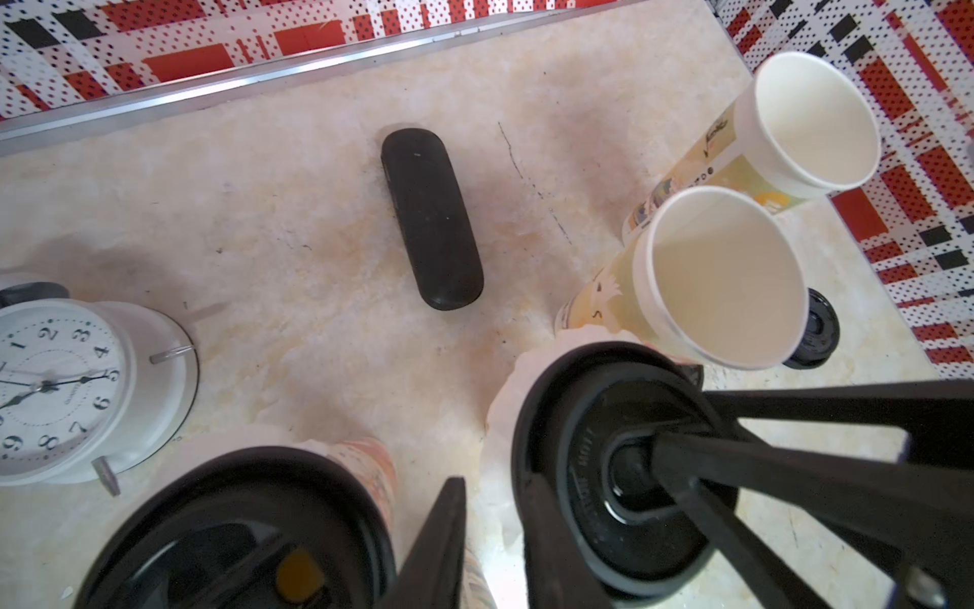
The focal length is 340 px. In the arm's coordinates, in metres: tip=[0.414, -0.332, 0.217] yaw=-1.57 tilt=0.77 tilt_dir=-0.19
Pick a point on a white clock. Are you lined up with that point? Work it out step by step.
White clock: pixel (93, 407)
Spot straight below the gripper: (448, 436)
Gap right in the picture ≈ -0.225 m
Gap up in the picture ≈ 0.023 m
Picture right, in the arm's axes = (cos(yaw), sin(yaw)) = (cos(-1.57), sin(-1.57)) = (0.001, -1.000)
Picture up, in the arm's axes = (-sin(yaw), cos(yaw)) = (1.000, 0.001)
Move = gap right × picture right + gap up × picture up = -0.225 × (0.001, -1.000) + 0.023 × (1.000, 0.001) = (0.023, 0.225) m
Goal = tip + move = (0.414, -0.332) + (0.023, 0.225) = (0.437, -0.107) m
Distance to move = √(0.023² + 0.225²) = 0.226 m
Lined up (within 0.02 m)? 0.226 ≥ 0.02, so no
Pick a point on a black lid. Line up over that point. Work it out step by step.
Black lid: pixel (820, 341)
Spot straight below the gripper: (448, 436)
Gap right in the picture ≈ 0.379 m
Gap up in the picture ≈ 0.083 m
Picture right, in the arm's axes = (cos(yaw), sin(yaw)) = (cos(-1.57), sin(-1.57)) = (0.001, -1.000)
Picture up, in the arm's axes = (-sin(yaw), cos(yaw)) = (1.000, 0.001)
Move = gap right × picture right + gap up × picture up = 0.379 × (0.001, -1.000) + 0.083 × (1.000, 0.001) = (0.083, -0.379) m
Goal = tip + move = (0.414, -0.332) + (0.083, -0.379) = (0.497, -0.711) m
Distance to move = √(0.083² + (-0.379)²) = 0.388 m
Lined up before moving (within 0.02 m)? 0.388 ≥ 0.02, so no
